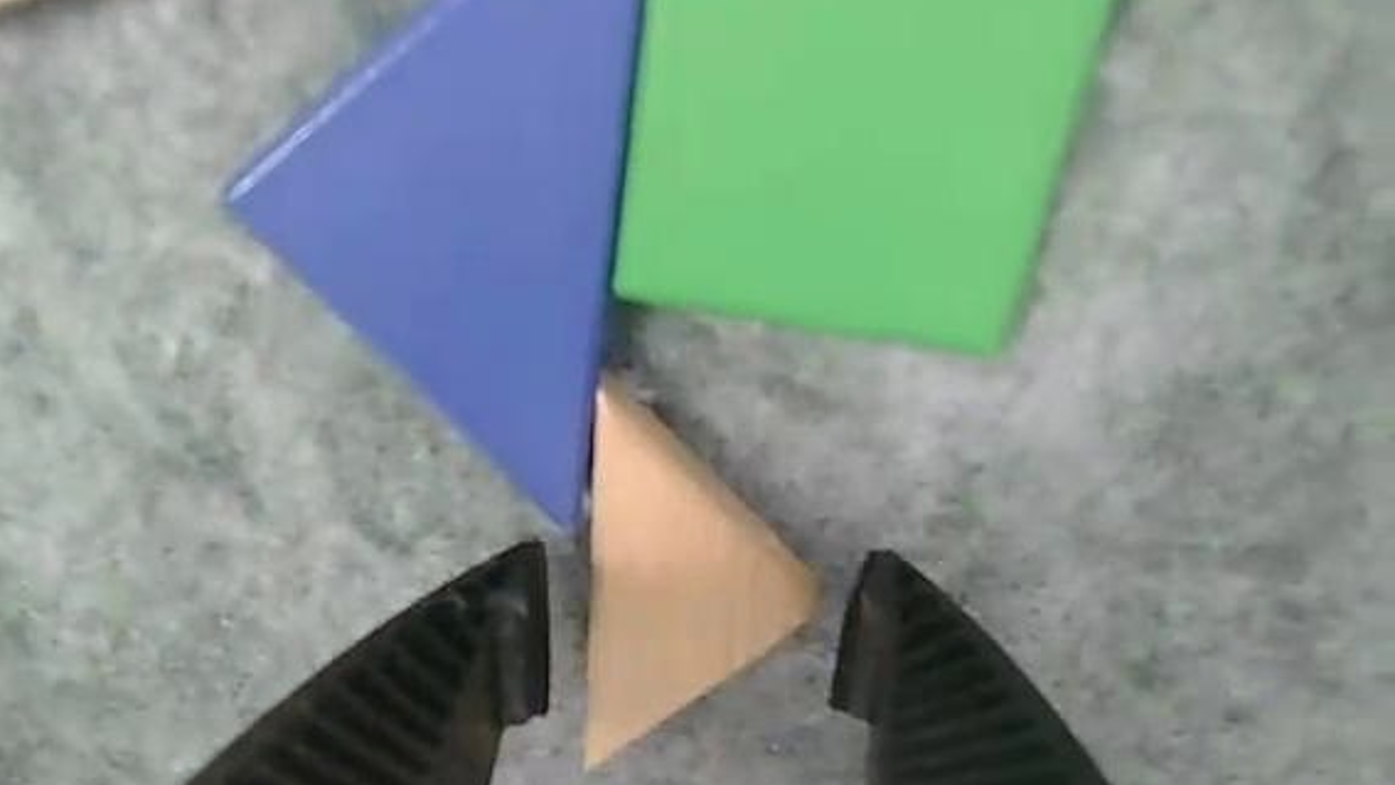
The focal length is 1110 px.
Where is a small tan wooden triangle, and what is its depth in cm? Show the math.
Location: (670, 552)
Edge pixels: (591, 574), (815, 580)
Apparent size = sqrt((815 - 591)**2 + (580 - 574)**2) = 224 px
Physical size ~ 2.3 cm
Depth = focal length * physical size / apparent size = 1110 * 2.3 / 224 = 11.4 cm
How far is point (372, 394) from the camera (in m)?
0.116
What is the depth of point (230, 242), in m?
0.110
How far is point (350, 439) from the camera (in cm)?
11.9
